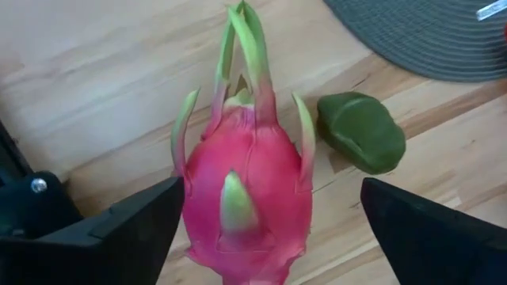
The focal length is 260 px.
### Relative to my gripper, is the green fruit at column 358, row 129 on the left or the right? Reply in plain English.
From the hand's current position, the green fruit at column 358, row 129 is to the right.

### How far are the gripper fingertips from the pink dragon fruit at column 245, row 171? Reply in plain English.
The pink dragon fruit at column 245, row 171 is located 0.032 meters from the end effector's fingertips.

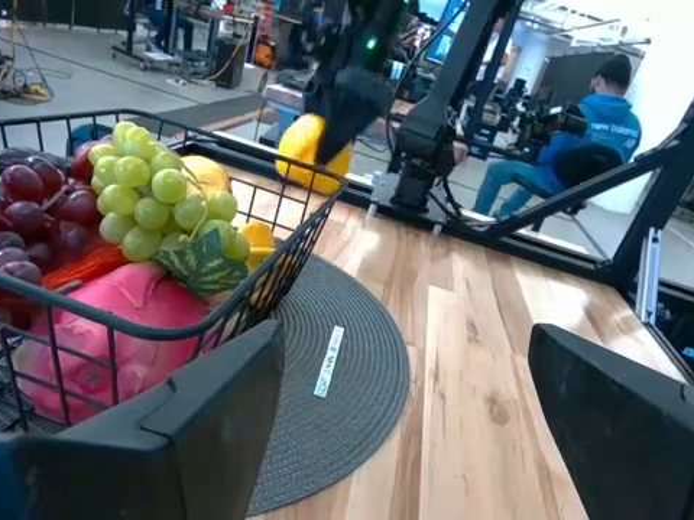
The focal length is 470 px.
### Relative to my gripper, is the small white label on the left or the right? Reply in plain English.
From the hand's current position, the small white label is to the left.

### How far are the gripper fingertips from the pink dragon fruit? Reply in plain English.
The pink dragon fruit is located 0.195 meters from the end effector's fingertips.

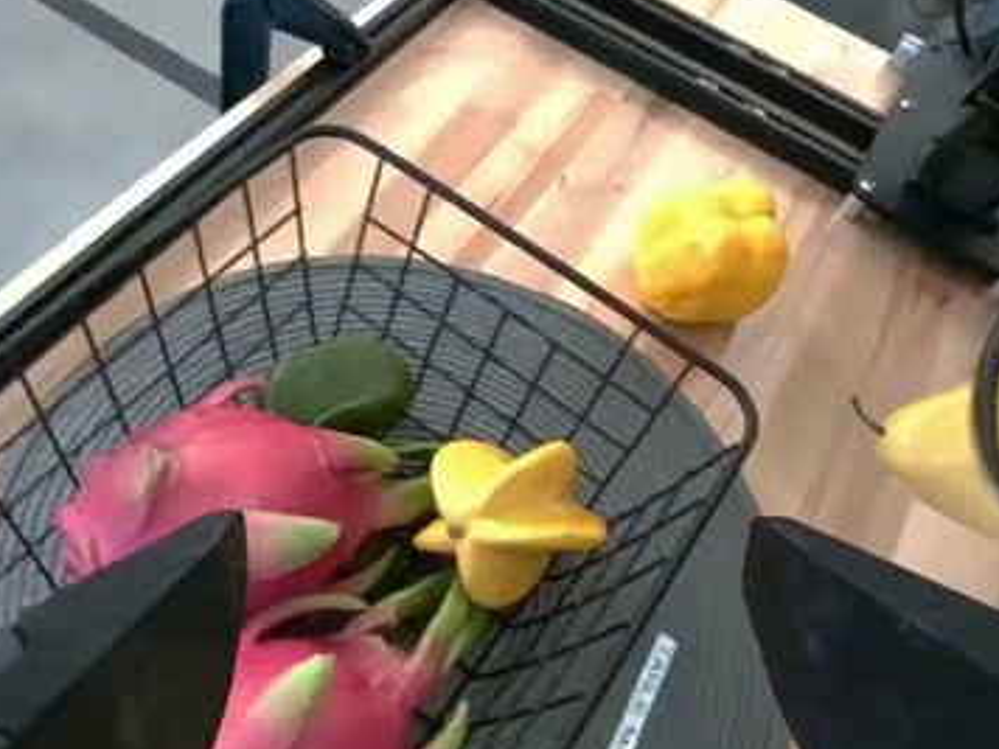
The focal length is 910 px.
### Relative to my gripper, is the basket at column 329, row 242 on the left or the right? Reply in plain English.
From the hand's current position, the basket is to the left.

